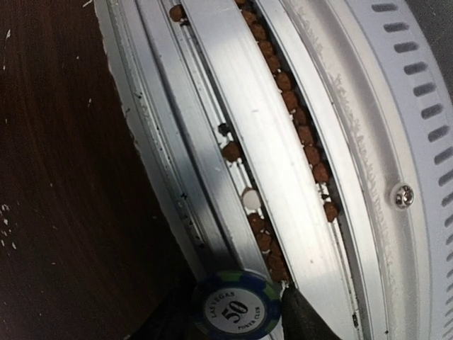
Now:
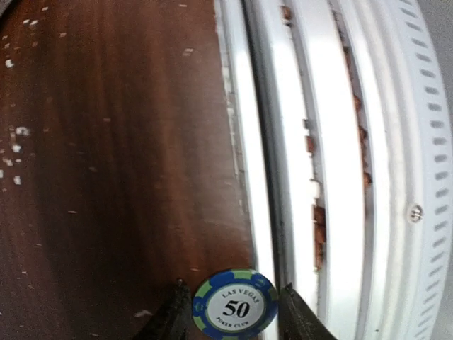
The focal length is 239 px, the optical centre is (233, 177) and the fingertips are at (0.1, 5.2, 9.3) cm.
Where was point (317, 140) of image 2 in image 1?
[240, 143]
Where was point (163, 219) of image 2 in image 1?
[113, 259]
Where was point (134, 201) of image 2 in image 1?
[90, 248]
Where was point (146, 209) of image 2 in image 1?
[99, 253]
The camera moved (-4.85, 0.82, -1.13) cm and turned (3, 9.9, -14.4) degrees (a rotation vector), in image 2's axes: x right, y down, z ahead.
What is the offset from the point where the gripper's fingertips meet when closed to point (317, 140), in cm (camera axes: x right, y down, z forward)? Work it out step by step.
Same point in image 1: (240, 143)
Lens distortion: small
Corrected for the turn = (240, 143) rotated by (-3, -9.9, 14.4) degrees = (206, 153)
Shift in x = 206 - 317 = -111 px
Pixels from centre = 206 - 233 = -27 px
Depth = (focal length × move right - pixels from centre × move ahead) / shift = (239 × (-4.85) - (-27) × (-1.13)) / (-111) = (-1159.15 - 30.51) / (-111) = -1189.66 / (-111) = 10.7 cm
Right of the camera ≈ 4.0 cm
Down from the camera ≈ -1.7 cm
From the fingertips = (right, down, depth) - fingertips = (4.0, -1.7, 10.7) - (0.1, 5.2, 9.3) = (3.9, -6.9, 1.4) cm
Would closing now pinch that exact spot? no
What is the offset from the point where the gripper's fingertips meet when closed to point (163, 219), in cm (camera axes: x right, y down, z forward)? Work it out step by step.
Same point in image 1: (113, 259)
Lens distortion: too large to triangulate
Depth by eye ≈ 9.2 cm
Right of the camera = (x - centre x) × depth / focal length = (163 - 233) × 9.2 / 239 = -2.7 cm
Down from the camera = (y - centre y) × depth / focal length = (219 - 177) × 9.2 / 239 = 1.6 cm
From the fingertips = (right, down, depth) - fingertips = (-2.7, 1.6, 9.2) - (0.1, 5.2, 9.3) = (-2.8, -3.6, -0.1) cm
Would closing now pinch that exact spot? no
